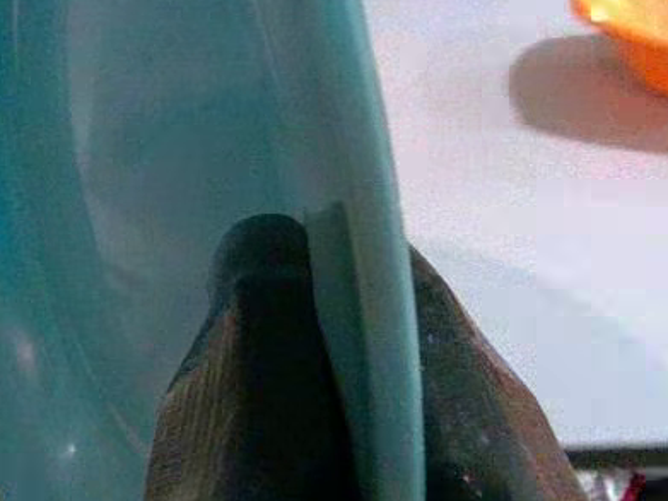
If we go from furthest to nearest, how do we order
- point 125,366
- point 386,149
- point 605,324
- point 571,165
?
point 571,165 → point 605,324 → point 125,366 → point 386,149

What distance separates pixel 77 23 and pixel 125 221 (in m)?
0.044

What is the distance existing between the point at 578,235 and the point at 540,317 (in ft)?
0.196

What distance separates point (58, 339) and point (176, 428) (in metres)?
0.134

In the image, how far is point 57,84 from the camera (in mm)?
158

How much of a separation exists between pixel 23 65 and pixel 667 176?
303 mm

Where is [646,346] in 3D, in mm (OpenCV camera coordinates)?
(110, 33, 262)

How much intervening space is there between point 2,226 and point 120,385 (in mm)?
58

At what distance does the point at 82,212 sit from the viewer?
167mm

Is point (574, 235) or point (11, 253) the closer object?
point (11, 253)

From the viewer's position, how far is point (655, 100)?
41.4 centimetres

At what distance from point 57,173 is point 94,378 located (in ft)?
0.177

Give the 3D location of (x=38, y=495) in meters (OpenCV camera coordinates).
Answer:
(-0.078, 0.064, 0.179)

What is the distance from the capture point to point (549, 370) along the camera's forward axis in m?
0.255

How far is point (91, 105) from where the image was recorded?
0.487ft

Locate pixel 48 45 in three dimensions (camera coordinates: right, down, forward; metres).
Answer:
(-0.068, -0.048, 0.155)

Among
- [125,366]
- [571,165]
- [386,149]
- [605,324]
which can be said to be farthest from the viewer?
[571,165]

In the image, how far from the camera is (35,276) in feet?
0.605

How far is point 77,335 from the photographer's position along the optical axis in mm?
179

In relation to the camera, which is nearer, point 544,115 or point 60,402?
point 60,402

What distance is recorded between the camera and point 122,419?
173mm

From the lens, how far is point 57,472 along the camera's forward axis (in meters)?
0.180

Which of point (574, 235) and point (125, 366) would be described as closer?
point (125, 366)
